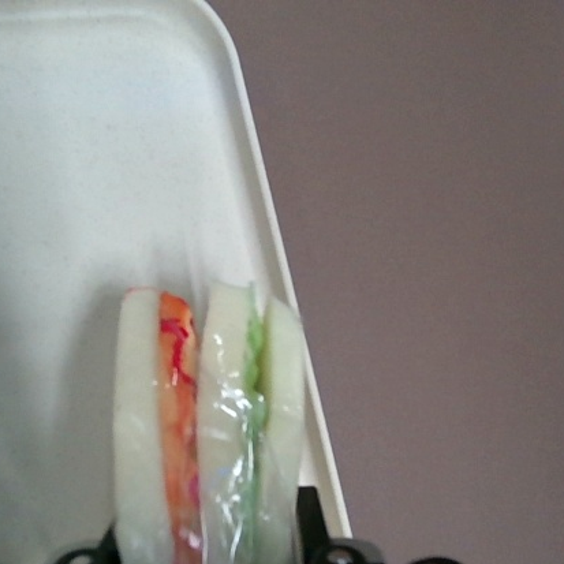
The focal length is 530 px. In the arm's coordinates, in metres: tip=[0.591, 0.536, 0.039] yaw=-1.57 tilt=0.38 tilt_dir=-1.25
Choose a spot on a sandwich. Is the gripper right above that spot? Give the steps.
Sandwich: at (208, 452)
Going straight down, the gripper lands at: (228, 509)
Error right in the image ≈ -0.008 m
Error up in the image ≈ 0.020 m
Image right, in the arm's axes = (cos(yaw), sin(yaw)) = (cos(-1.57), sin(-1.57)) = (0.001, -1.000)
Image up, in the arm's axes = (-sin(yaw), cos(yaw)) = (1.000, 0.001)
Move = error right * image right + error up * image up = -0.008 * (0.001, -1.000) + 0.020 * (1.000, 0.001) = (0.020, 0.008) m
Goal = tip + move = (0.591, 0.536) + (0.020, 0.008) = (0.611, 0.544) m
Length of the move = sqrt(0.020^2 + 0.008^2) = 0.022 m
Lined up (within 0.02 m)? 0.022 >= 0.02, so no
